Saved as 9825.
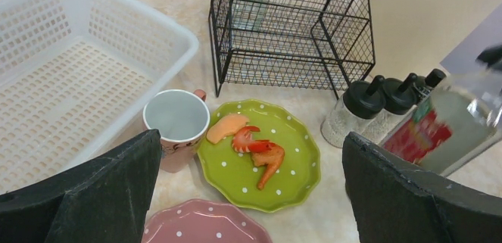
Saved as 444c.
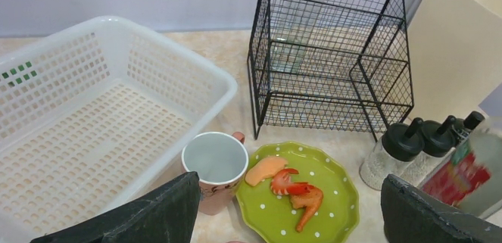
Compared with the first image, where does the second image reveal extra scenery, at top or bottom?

top

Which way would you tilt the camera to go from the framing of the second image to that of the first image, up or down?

down

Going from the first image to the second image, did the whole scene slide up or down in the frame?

down

